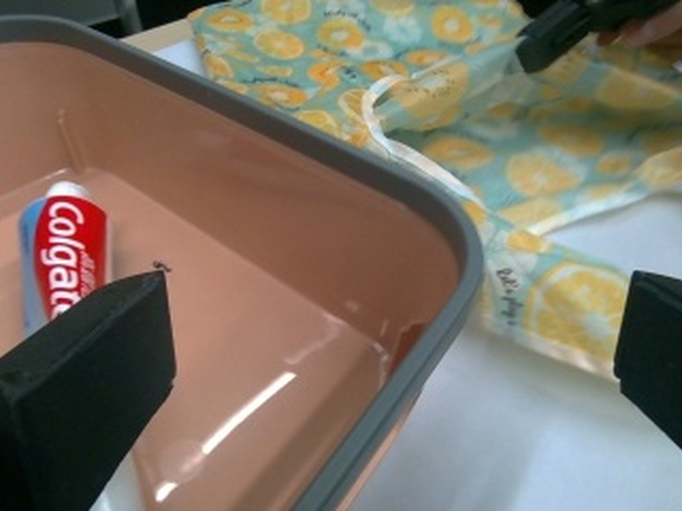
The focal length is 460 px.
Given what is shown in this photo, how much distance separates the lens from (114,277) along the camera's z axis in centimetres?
23.1

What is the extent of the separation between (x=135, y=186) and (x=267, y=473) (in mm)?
185

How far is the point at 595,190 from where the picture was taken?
0.977 ft

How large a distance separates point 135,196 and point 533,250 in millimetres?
219

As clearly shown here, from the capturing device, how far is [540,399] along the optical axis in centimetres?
19.6

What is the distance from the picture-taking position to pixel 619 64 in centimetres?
36.9

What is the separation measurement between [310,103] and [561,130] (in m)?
0.19

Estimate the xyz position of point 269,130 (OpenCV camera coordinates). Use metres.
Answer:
(-0.028, -0.050, 0.185)

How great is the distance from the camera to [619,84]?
1.204ft

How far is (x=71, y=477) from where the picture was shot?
6.3 cm

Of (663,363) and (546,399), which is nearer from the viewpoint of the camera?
(663,363)

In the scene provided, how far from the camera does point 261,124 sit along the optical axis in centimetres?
18.6

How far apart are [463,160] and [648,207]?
0.396 ft

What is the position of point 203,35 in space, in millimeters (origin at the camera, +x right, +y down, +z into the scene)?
(-126, -202, 425)

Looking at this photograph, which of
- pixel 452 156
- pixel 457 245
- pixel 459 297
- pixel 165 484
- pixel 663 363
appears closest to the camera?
pixel 663 363

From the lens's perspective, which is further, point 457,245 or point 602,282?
point 602,282

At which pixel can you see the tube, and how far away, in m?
(60, 256), 0.178 m

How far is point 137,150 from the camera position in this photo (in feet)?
0.83
